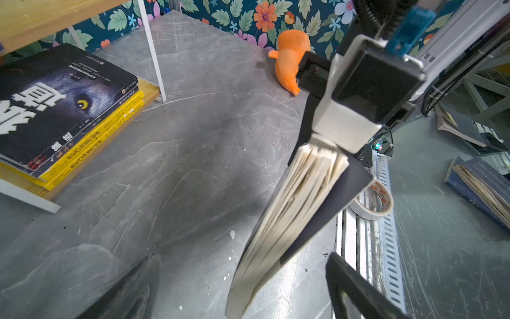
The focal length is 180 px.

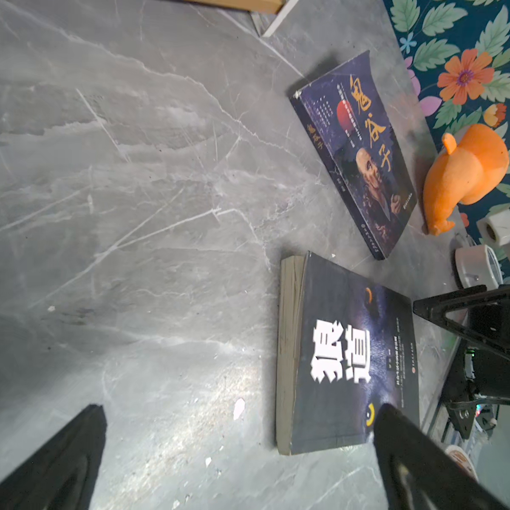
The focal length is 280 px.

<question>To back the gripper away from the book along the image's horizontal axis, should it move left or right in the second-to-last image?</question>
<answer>right</answer>
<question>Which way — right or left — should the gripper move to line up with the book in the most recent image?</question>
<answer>right</answer>
